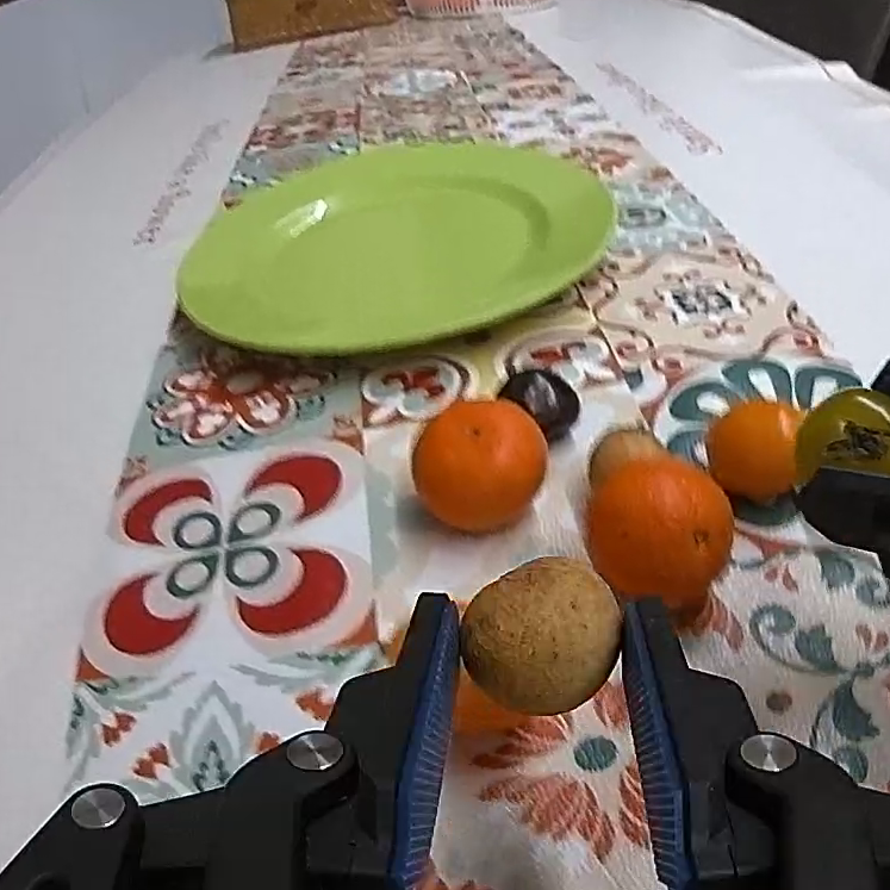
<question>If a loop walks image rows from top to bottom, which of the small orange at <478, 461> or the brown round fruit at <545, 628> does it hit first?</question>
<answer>The small orange</answer>
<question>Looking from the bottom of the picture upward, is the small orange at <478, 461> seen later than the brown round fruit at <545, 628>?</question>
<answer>Yes</answer>
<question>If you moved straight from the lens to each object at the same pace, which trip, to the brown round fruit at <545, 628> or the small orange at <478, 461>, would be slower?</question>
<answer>The small orange</answer>
